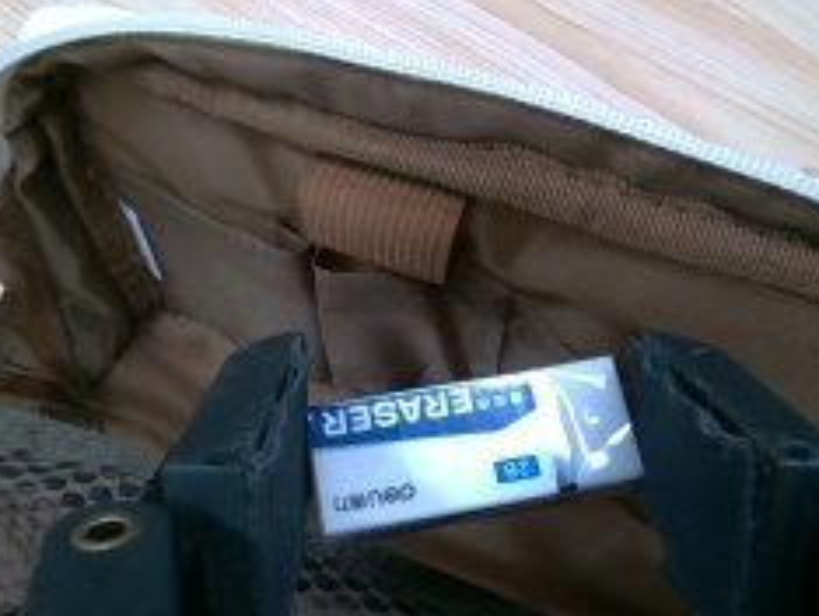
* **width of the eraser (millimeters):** 14
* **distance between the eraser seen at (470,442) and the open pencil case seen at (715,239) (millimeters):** 43
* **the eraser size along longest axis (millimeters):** 37
